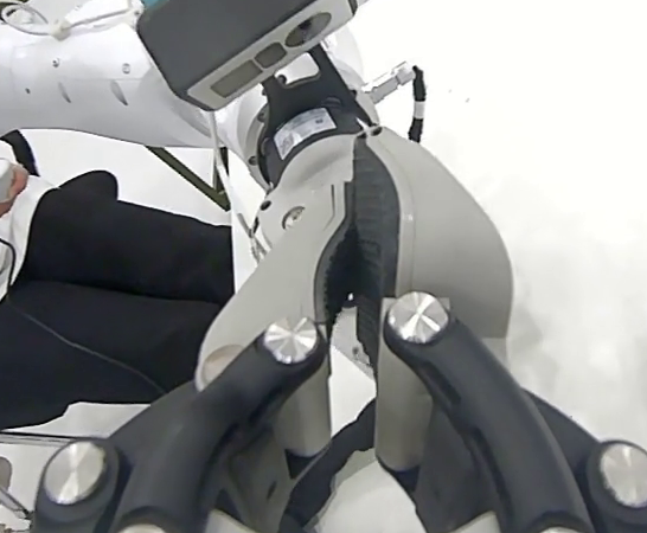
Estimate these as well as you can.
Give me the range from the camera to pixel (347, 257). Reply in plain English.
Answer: Looking through the camera, pixel (347, 257) is about 0.118 m away.
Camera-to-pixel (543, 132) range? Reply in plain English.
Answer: Measured from the camera, pixel (543, 132) is 0.394 m away.
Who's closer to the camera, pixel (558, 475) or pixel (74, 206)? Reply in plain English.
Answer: Of pixel (558, 475) and pixel (74, 206), the shallower in depth is pixel (558, 475).
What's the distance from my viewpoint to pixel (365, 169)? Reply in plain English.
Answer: The range from the camera to pixel (365, 169) is 0.117 m.
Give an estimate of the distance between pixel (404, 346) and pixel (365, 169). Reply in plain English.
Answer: From pixel (404, 346) to pixel (365, 169) it is 0.044 m.
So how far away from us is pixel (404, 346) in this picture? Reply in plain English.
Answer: The depth of pixel (404, 346) is 0.087 m.
